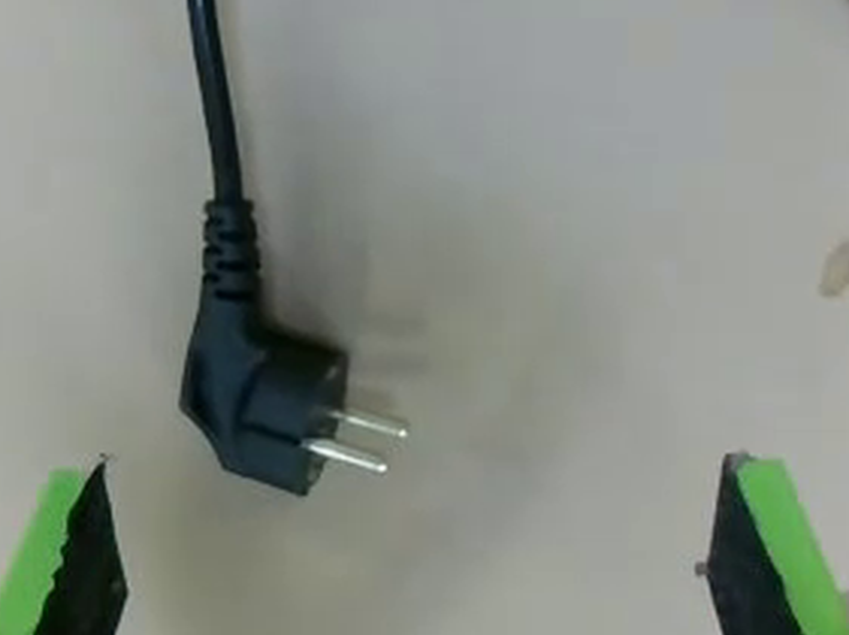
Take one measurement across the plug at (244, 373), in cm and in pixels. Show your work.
Actual size ≈ 3.3 cm
Opposite edges: (185, 416), (298, 336)
Apparent size = √((298 - 185)² + (416 - 336)²) = 138 px
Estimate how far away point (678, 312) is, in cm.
27.2
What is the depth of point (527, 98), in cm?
27.0
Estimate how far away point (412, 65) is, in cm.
26.9
